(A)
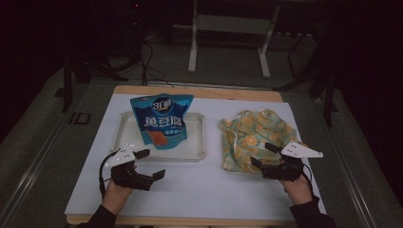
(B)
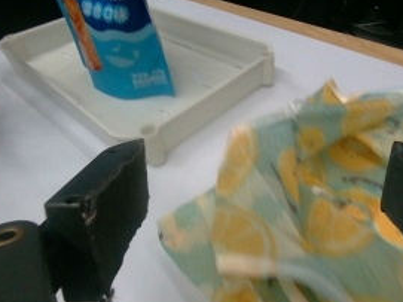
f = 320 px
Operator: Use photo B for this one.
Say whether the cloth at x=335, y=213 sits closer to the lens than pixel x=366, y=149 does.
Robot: yes
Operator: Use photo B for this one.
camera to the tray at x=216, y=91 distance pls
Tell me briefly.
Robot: Roughly 30.7 centimeters from the viewpoint.
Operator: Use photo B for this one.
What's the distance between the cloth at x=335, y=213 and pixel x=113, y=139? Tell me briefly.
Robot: 19.7 centimeters or so.
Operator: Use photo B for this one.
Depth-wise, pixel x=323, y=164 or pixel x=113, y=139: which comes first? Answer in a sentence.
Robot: Pixel x=323, y=164 is in front.
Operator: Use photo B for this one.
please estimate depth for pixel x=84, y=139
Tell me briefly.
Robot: About 33.7 centimeters.
